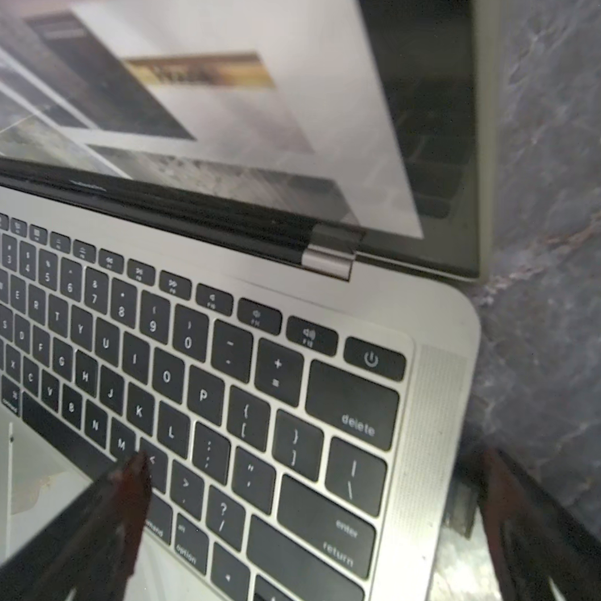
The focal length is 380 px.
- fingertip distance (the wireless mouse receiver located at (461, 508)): 4 centimetres
